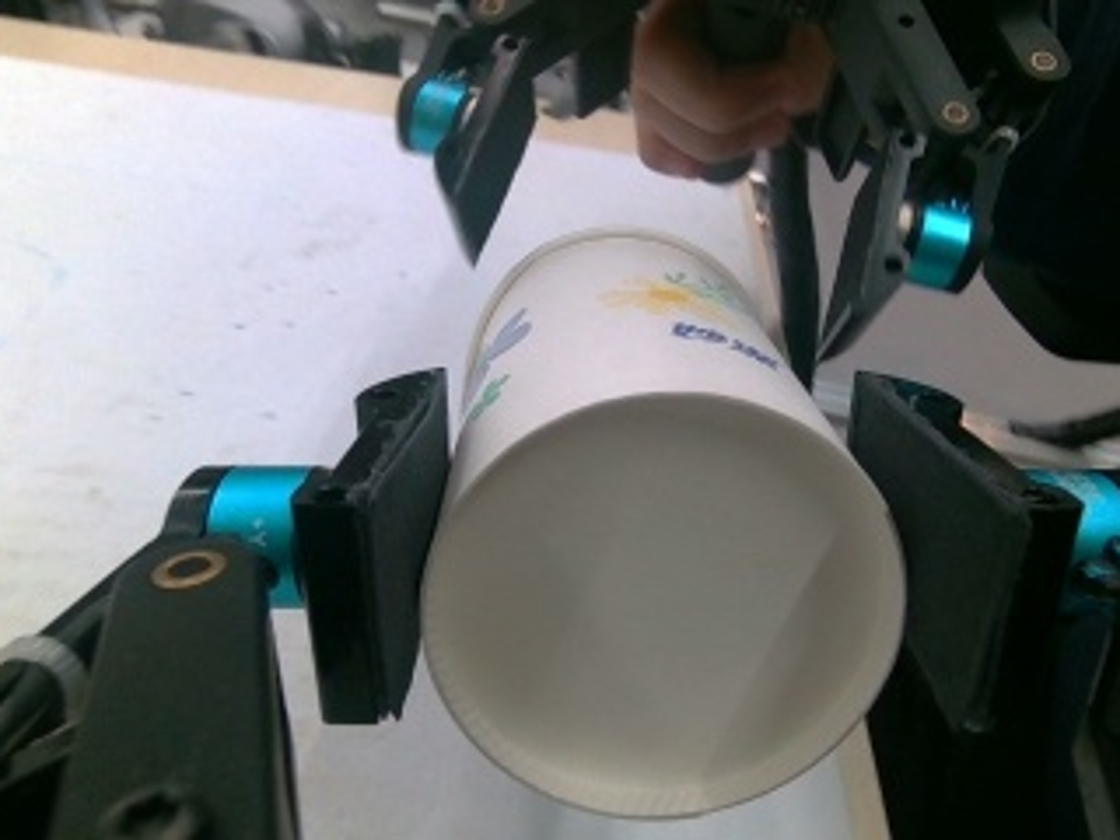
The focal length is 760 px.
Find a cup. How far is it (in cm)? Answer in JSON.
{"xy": [666, 586], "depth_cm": 8.1}
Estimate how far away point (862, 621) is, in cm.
8.1
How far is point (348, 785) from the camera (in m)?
0.184
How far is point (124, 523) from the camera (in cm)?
23.0
